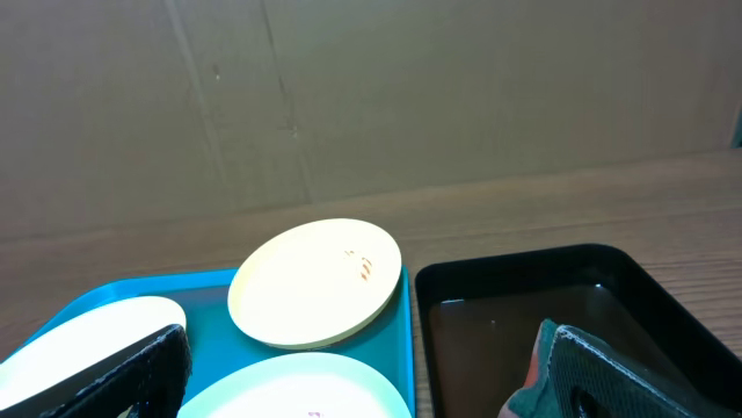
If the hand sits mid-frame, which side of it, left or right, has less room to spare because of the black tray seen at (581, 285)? right
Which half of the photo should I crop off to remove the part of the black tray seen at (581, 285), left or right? right
